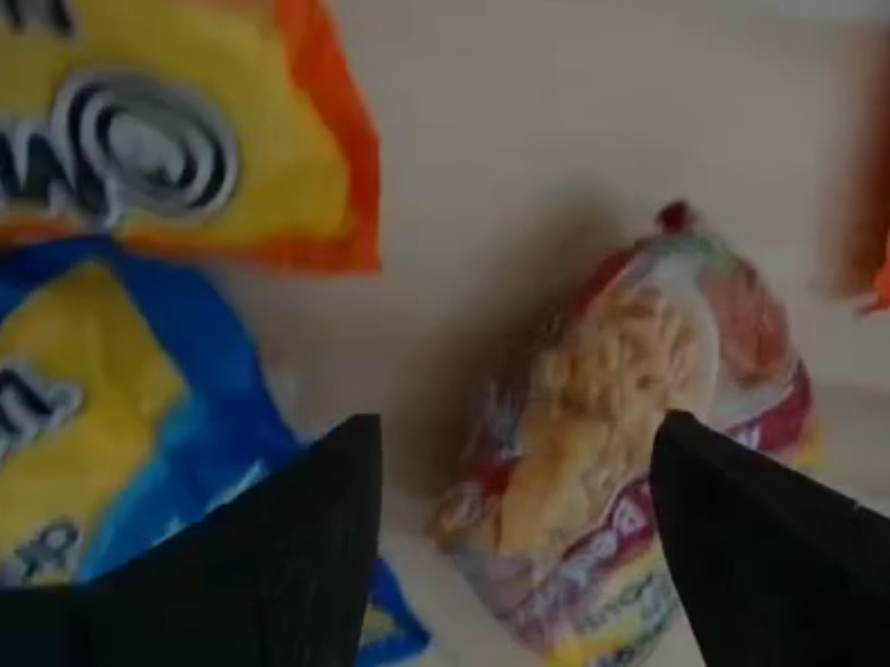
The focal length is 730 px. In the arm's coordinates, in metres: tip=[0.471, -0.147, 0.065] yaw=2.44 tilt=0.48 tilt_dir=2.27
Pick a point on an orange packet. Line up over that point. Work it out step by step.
Orange packet: pixel (25, 100)
Going straight down, the gripper lands at: (359, 287)
Gap right in the picture ≈ -0.056 m
Gap up in the picture ≈ 0.049 m
Picture right, in the arm's axes = (cos(yaw), sin(yaw)) = (cos(2.44), sin(2.44)) = (-0.764, 0.645)
Picture up, in the arm's axes = (-sin(yaw), cos(yaw)) = (-0.645, -0.764)
Move = gap right × picture right + gap up × picture up = -0.056 × (-0.764, 0.645) + 0.049 × (-0.645, -0.764) = (0.011, -0.074) m
Goal = tip + move = (0.471, -0.147) + (0.011, -0.074) = (0.482, -0.221) m
Length of the move = √(0.011² + (-0.074)²) = 0.075 m
Lined up before moving (within 0.02 m)? 0.075 ≥ 0.02, so no
